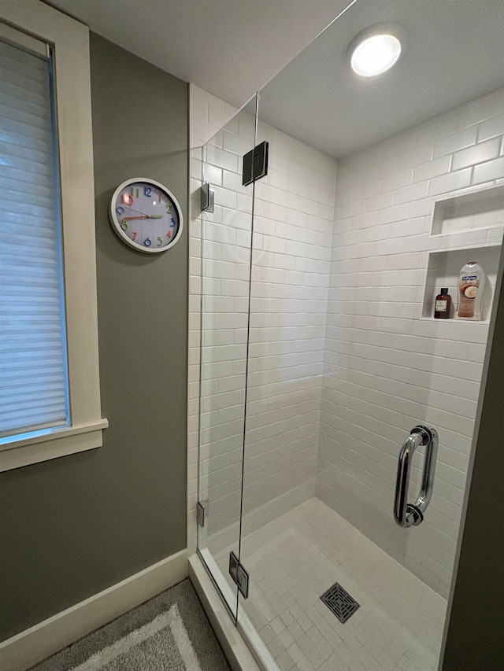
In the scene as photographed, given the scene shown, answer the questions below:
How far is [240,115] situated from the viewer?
114cm

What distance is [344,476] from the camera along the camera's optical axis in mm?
1667

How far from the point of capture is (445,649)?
50 centimetres

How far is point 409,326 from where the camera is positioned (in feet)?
4.44

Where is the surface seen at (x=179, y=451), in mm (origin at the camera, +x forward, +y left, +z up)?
(1303, 370, -594)

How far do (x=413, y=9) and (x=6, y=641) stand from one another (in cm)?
263

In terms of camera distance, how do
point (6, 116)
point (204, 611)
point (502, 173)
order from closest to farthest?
point (6, 116), point (502, 173), point (204, 611)

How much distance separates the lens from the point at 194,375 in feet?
4.28

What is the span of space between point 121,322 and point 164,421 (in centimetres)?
51

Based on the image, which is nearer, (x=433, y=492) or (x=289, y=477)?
(x=433, y=492)

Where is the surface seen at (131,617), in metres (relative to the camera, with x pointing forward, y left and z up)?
(1.17, 0.55, -1.30)

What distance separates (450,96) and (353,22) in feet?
1.74

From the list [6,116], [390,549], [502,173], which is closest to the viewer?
[6,116]

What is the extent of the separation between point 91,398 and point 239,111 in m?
1.39

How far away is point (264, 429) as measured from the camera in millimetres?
1564

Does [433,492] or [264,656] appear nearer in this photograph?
[264,656]

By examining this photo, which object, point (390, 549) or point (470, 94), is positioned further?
point (390, 549)

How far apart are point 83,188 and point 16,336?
0.59 meters

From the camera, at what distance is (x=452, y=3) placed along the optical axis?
0.78 metres

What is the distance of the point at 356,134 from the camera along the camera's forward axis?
4.51 feet

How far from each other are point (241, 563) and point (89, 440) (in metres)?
0.96

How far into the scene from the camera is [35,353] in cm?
96

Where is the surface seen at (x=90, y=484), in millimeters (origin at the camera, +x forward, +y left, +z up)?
(1073, 681, -629)
